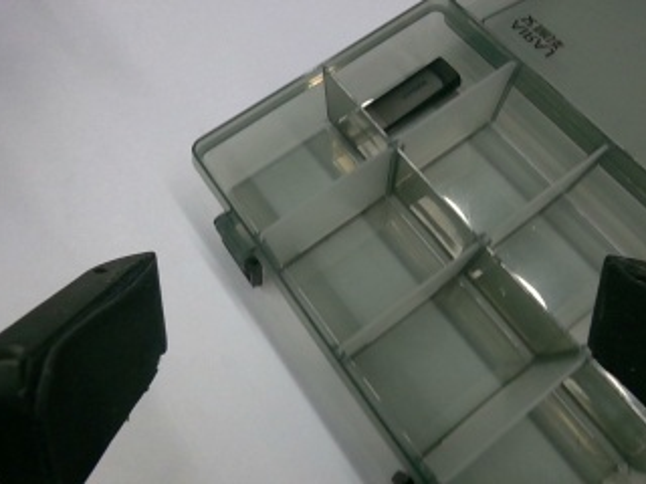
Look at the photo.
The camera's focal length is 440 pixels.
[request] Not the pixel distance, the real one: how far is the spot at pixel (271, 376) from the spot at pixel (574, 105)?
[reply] roughly 16.1 cm
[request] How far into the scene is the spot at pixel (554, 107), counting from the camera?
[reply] roughly 17.3 cm
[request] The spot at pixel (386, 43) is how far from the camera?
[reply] roughly 18.8 cm
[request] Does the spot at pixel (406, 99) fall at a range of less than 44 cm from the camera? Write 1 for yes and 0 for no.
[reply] 1
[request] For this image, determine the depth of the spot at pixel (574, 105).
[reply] roughly 16.6 cm
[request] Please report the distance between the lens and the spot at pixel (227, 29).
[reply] roughly 24.5 cm
